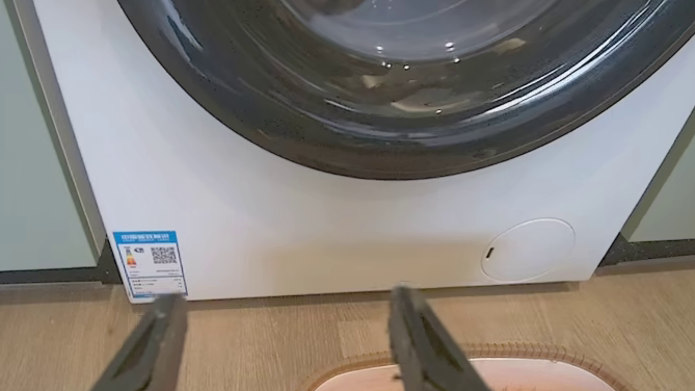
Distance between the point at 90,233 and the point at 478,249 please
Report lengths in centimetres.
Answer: They're about 44.9 centimetres apart.
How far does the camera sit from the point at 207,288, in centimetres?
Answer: That's 60.7 centimetres.
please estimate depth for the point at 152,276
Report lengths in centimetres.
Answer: I'd say 58.0 centimetres.
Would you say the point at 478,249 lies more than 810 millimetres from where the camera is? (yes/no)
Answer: No
